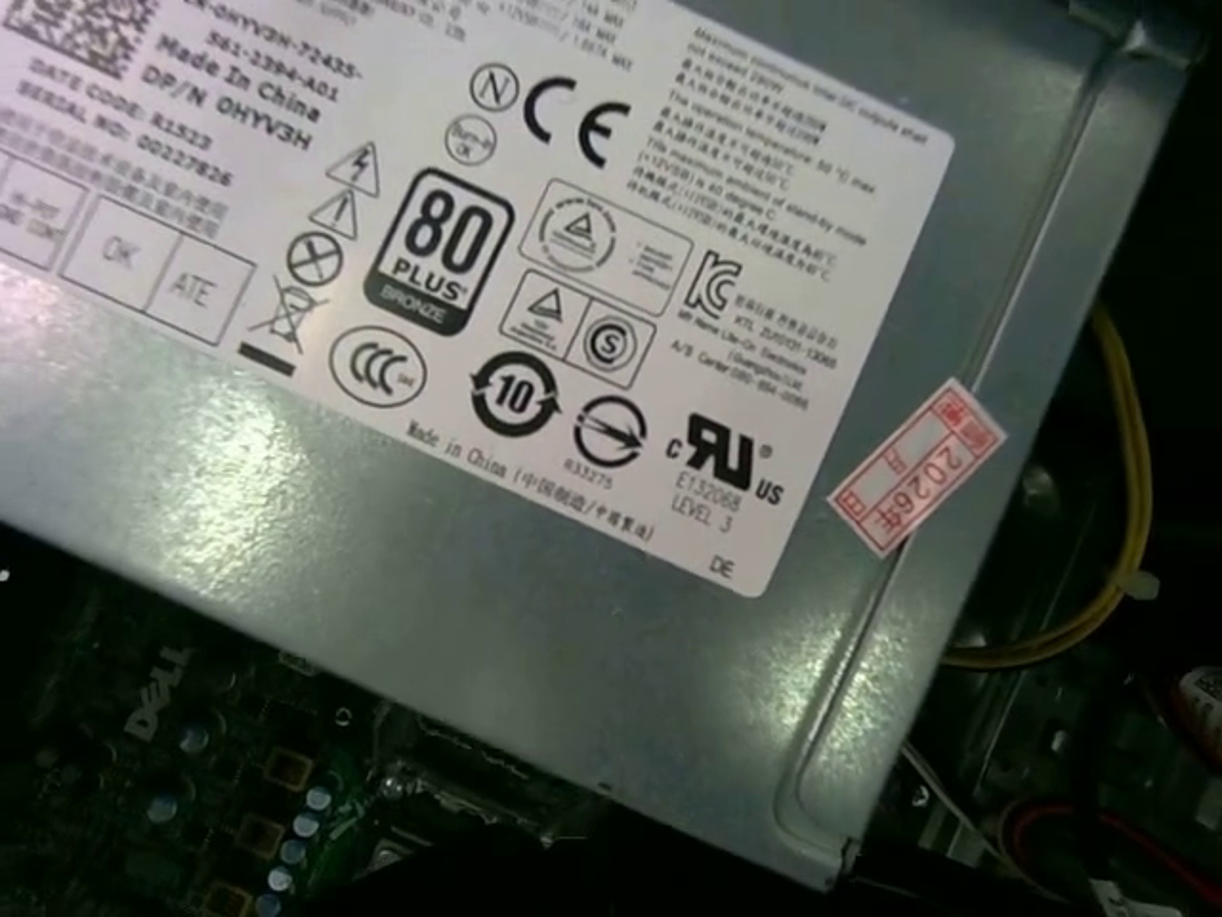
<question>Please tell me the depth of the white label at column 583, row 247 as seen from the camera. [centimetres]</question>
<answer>Roughly 6.2 centimetres.</answer>
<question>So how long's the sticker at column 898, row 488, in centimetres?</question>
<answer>About 1.5 centimetres.</answer>
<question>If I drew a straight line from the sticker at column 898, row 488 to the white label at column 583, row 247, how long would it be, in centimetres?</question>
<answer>I'd say 3.3 centimetres.</answer>
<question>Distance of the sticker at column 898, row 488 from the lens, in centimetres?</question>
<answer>The camera is 6.3 centimetres from the sticker at column 898, row 488.</answer>
